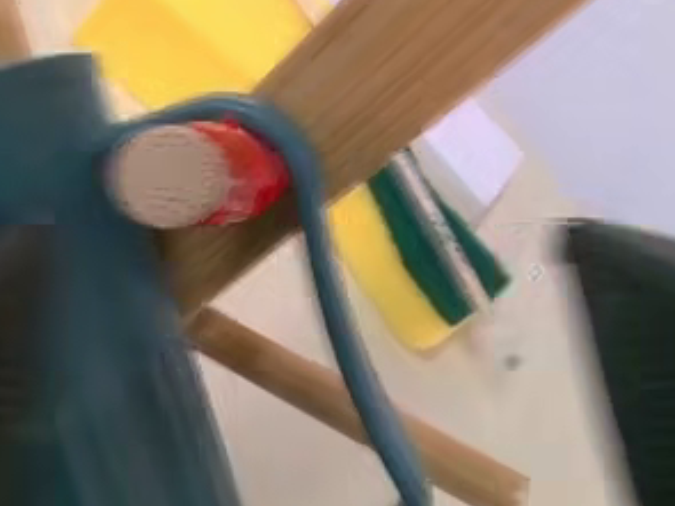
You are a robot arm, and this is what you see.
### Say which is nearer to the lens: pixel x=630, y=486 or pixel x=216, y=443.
Pixel x=630, y=486

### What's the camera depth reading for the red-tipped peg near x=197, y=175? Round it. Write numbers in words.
Four inches

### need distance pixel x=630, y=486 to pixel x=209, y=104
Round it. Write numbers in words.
Three inches

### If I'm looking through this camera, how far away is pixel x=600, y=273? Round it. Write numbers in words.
Four inches

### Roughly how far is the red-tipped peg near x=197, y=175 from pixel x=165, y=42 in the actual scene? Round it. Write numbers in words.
Eleven inches

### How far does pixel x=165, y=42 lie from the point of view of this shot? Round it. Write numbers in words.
Fourteen inches

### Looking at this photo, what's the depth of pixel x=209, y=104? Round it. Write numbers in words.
Five inches

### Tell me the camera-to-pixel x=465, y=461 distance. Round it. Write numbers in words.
Seven inches

